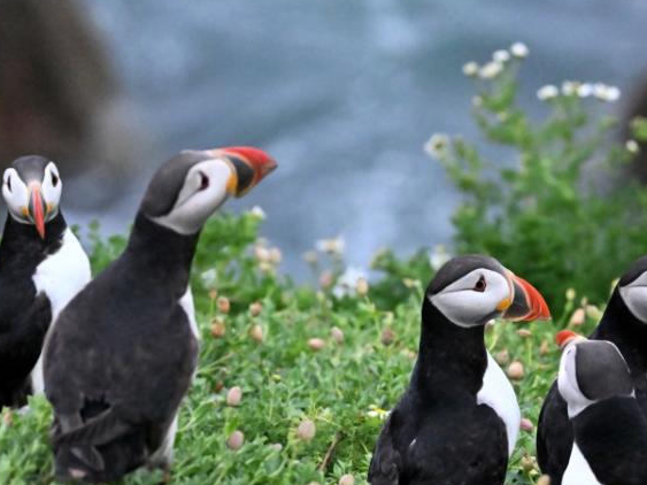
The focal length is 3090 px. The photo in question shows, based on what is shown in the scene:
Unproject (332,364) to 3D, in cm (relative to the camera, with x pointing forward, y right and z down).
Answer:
(1265, 4, 50)

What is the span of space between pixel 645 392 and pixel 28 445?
2236 mm

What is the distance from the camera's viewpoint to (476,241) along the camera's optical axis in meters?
16.9

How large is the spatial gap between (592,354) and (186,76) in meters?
27.7

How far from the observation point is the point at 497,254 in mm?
16684

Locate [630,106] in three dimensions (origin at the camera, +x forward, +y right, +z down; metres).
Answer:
(29.15, 2.90, -1.29)

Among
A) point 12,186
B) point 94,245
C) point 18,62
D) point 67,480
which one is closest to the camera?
point 67,480

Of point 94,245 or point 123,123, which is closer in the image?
point 94,245

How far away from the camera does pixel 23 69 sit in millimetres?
29533

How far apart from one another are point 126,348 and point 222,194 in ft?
1.72

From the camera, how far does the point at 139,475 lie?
924 cm

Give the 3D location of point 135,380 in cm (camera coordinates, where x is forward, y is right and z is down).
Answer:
(872, -53, 39)

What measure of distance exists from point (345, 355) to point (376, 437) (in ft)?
4.37

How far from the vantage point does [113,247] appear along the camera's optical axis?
14.8 metres

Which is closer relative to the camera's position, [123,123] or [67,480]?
[67,480]

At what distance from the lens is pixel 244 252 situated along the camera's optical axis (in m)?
15.7

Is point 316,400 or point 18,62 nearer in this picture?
point 316,400

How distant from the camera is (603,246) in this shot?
55.8 feet

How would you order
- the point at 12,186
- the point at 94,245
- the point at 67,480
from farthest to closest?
the point at 94,245
the point at 12,186
the point at 67,480

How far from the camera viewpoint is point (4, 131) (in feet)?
95.7

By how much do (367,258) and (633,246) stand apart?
1324cm

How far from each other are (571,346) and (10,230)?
7.40 ft

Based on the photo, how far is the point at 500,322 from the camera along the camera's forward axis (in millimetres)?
13356
